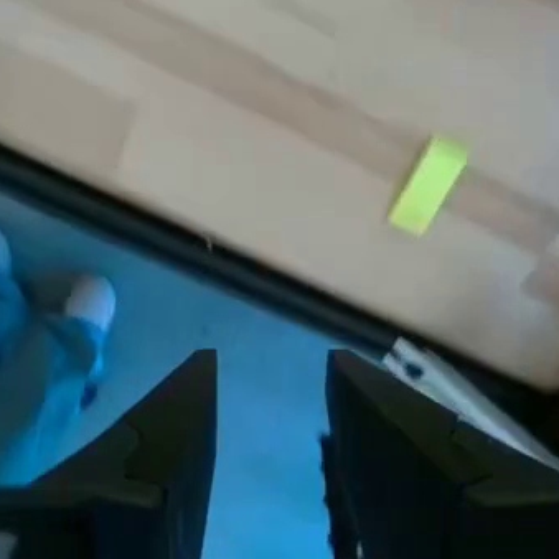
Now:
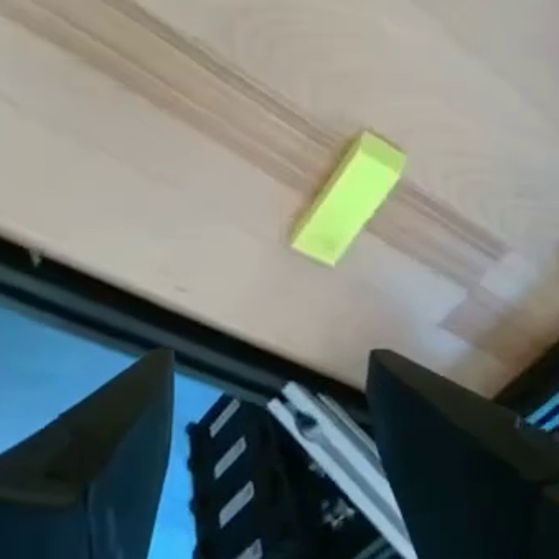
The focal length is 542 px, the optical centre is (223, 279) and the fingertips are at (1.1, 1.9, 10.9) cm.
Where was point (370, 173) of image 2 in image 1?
[441, 164]
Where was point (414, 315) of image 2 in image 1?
[498, 280]
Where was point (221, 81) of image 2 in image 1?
[330, 110]
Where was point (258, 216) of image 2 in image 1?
[361, 201]
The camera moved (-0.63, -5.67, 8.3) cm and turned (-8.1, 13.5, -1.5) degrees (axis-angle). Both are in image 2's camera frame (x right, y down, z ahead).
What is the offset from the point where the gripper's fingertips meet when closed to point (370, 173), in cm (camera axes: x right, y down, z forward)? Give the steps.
Same point in image 1: (441, 164)
Lens distortion: small
Corrected for the turn = (441, 164) rotated by (8.1, -13.5, 1.5) degrees = (312, 95)
Disparity in y = 95 - 173 = -78 px
Pixels from centre = 95 - 279 = -184 px
Depth = (focal length * move down - pixels from centre * move ahead) / disparity = (542 * (-5.67) - (-184) * 8.3) / (-78) = (-3073.14 - (-1527.2)) / (-78) = -1545.94 / (-78) = 19.8 cm
Right of the camera = (x - centre x) * depth / focal length = (370 - 223) * 19.8 / 542 = 5.4 cm
Down from the camera = (y - centre y) * depth / focal length = (173 - 279) * 19.8 / 542 = -3.9 cm
Offset = (right, down, depth) - fingertips = (5.4, -3.9, 19.8) - (1.1, 1.9, 10.9) = (4.3, -5.8, 8.9) cm
Is that point where the fingertips would close? no
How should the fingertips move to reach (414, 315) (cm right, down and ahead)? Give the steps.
Same point in image 1: (498, 280)
Lens distortion: small
Corrected for the turn = (498, 280) rotated by (8.1, -13.5, 1.5) degrees = (354, 211)
Disparity in y = 211 - 315 = -104 px
Pixels from centre = 211 - 279 = -68 px
Depth = (focal length * move down - pixels from centre * move ahead) / disparity = (542 * (-5.67) - (-68) * 8.3) / (-104) = (-3073.14 - (-564.4)) / (-104) = -2508.74 / (-104) = 24.1 cm
Right of the camera = (x - centre x) * depth / focal length = (414 - 223) * 24.1 / 542 = 8.5 cm
Down from the camera = (y - centre y) * depth / focal length = (315 - 279) * 24.1 / 542 = 1.6 cm
Offset = (right, down, depth) - fingertips = (8.5, 1.6, 24.1) - (1.1, 1.9, 10.9) = (7.4, -0.3, 13.2) cm
Is that point where the fingertips would close? no
